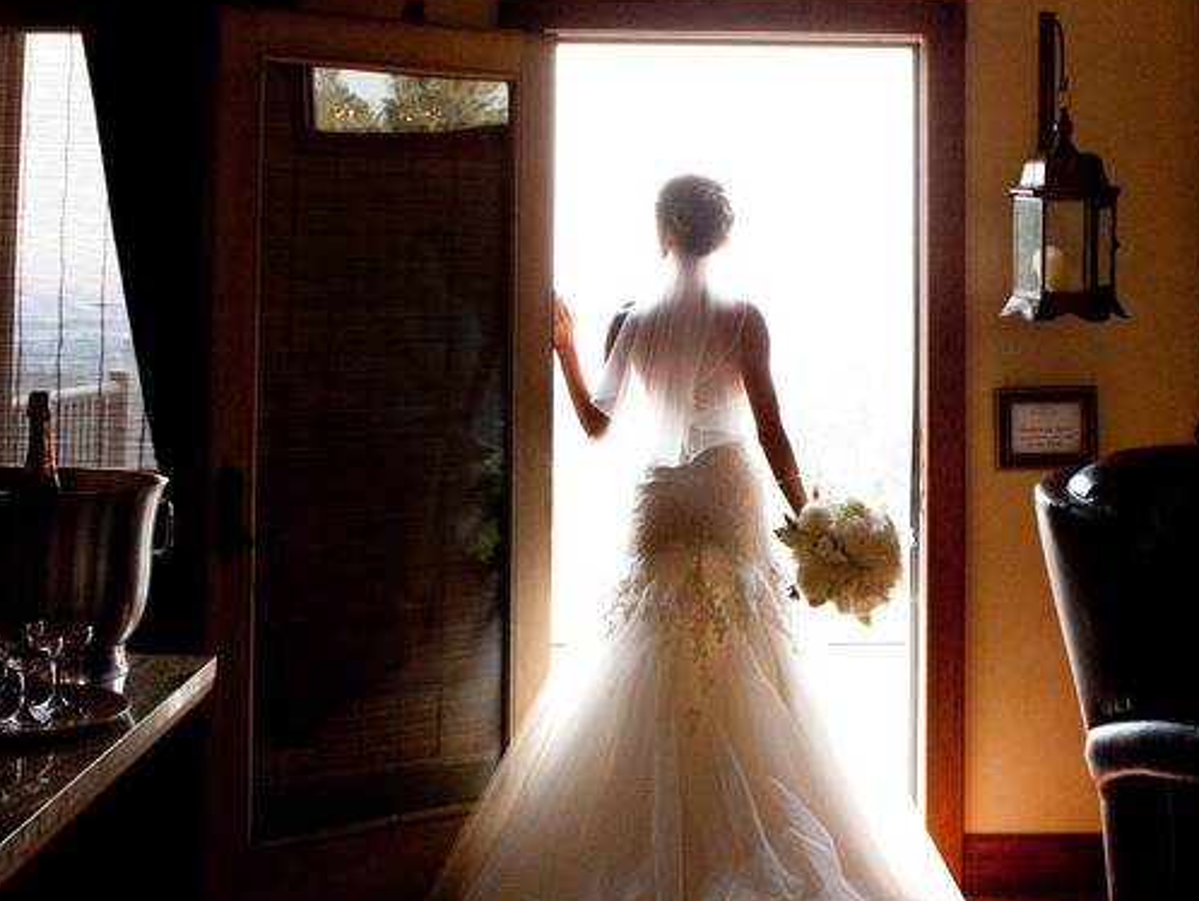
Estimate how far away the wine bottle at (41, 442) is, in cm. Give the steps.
Edge pixels: (34, 390), (43, 493)
Physical size ≈ 13.6 cm
Apparent size = √((43 - 34)² + (493 - 390)²) = 103 px
Focal length ≈ 1460 px
Depth = focal length · physical size / apparent size = 1460 · 13.6 / 103 = 192.8 cm
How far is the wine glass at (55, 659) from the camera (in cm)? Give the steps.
Edge pixels: (45, 621), (46, 720)
Physical size ≈ 12.3 cm
Apparent size = √((46 - 45)² + (720 - 621)²) = 99 px
Depth = focal length · physical size / apparent size = 1460 · 12.3 / 99 = 181.4 cm
